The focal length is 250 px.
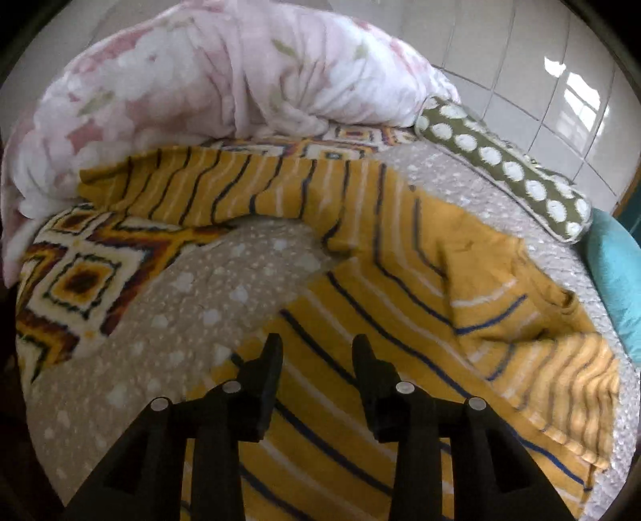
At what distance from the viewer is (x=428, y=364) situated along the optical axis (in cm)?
12.9

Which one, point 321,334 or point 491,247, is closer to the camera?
point 321,334

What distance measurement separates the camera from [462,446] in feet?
0.168

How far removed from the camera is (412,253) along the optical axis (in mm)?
184

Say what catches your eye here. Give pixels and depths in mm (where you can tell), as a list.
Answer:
- pink floral duvet [224, 80]: 236 mm
- mustard-yellow sweater [385, 281]: 168 mm
- dotted olive pillow [505, 168]: 289 mm
- teal pillow [617, 281]

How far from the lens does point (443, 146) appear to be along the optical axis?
0.370 metres

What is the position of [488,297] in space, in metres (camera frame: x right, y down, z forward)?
(0.138, 0.016, 0.162)

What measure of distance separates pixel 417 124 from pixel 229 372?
0.495m

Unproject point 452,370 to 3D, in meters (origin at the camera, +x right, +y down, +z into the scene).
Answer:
(0.083, 0.057, 0.126)

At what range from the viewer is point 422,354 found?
13.4cm

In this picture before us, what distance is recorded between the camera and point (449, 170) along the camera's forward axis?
1.093ft

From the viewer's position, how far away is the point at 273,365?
93mm

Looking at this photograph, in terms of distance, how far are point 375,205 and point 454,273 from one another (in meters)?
0.087

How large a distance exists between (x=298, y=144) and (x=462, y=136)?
0.288 meters

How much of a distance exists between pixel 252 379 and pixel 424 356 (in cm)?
10.2

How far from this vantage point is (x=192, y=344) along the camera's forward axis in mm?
127

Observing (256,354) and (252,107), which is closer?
(256,354)

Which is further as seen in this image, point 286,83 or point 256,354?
point 286,83
